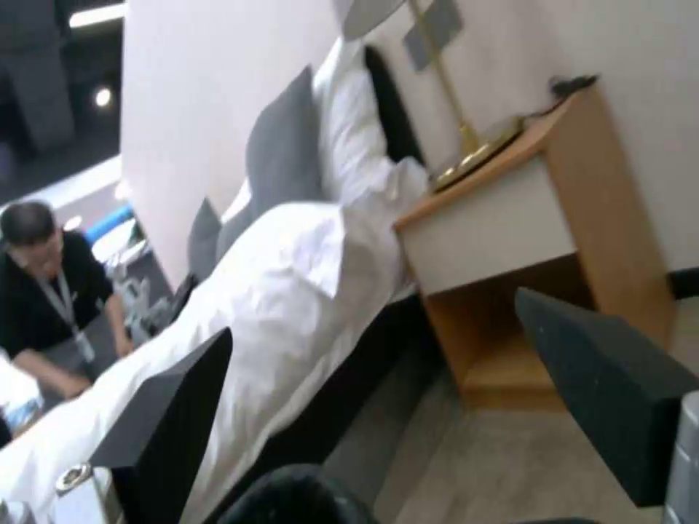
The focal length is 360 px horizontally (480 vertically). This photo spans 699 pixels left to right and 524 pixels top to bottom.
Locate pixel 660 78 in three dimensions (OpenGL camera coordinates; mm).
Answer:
(606, 263, -691)

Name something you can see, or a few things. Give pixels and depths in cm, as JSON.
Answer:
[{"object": "nightstand", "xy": [524, 218], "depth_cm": 64.0}]

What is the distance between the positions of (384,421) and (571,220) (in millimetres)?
598

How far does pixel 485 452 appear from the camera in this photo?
0.798 metres

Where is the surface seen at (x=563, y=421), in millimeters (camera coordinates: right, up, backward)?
(444, -254, -732)

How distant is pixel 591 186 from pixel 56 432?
94.1cm

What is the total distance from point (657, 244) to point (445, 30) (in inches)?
24.83

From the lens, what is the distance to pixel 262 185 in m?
1.120

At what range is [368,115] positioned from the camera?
107.8cm

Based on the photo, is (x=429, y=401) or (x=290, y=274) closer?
(x=290, y=274)

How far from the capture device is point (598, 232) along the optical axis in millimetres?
644

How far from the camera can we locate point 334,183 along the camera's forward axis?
107.3 centimetres

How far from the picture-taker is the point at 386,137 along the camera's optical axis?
1.110 meters

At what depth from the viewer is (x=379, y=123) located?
43.15 inches

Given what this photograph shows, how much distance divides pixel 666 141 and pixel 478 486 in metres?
0.651

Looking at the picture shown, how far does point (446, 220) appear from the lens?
2.491 ft

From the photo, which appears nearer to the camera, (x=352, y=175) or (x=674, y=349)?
(x=674, y=349)

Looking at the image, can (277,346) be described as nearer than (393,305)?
Yes
